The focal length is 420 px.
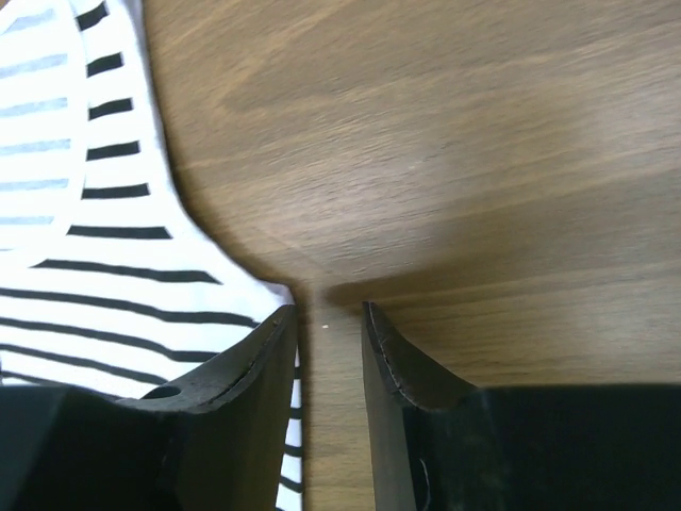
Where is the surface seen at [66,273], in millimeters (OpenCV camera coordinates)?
(-142, 7, 214)

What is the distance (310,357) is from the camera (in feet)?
0.558

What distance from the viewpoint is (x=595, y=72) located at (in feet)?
0.372

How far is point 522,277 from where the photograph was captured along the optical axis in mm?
132

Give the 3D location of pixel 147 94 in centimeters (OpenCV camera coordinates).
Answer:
(-7.9, -6.6, 16.9)

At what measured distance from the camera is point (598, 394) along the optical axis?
33 millimetres

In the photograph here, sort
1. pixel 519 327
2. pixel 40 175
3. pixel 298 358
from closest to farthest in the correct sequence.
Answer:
pixel 519 327 → pixel 298 358 → pixel 40 175

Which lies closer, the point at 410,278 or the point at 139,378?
the point at 410,278

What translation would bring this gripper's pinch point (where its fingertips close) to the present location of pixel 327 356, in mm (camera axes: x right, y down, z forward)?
(-1, 19, 18)

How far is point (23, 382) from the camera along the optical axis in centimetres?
25.2

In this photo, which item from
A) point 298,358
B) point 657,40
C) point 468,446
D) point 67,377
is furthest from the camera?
point 67,377

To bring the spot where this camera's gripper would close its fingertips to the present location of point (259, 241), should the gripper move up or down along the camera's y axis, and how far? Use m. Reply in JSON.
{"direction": "up", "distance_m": 0.026}

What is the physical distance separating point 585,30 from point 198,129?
0.445 feet

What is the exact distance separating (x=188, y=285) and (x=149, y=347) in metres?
0.044

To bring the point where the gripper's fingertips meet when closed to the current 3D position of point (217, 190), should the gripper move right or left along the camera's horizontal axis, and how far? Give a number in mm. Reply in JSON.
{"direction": "left", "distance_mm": 45}

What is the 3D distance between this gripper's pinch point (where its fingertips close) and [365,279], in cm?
1.8

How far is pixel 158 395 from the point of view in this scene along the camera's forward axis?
73mm

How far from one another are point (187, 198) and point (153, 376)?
0.300ft

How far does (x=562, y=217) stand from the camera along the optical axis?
0.124m

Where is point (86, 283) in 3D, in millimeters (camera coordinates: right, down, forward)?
(-128, 13, 209)

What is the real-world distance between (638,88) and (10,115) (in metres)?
0.264

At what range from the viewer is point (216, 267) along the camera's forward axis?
175 mm

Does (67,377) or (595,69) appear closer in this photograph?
(595,69)

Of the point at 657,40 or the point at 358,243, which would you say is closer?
the point at 657,40

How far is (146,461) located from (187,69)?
0.157 metres

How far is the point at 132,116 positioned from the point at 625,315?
0.194 m

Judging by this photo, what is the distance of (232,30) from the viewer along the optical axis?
15.2 cm
